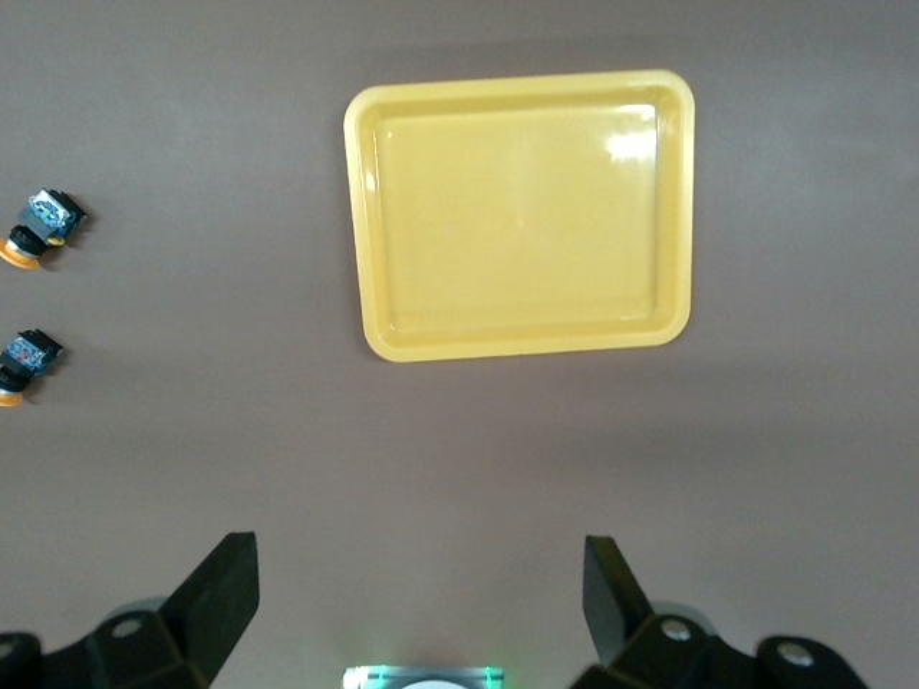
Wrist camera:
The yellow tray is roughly 333 millimetres across.
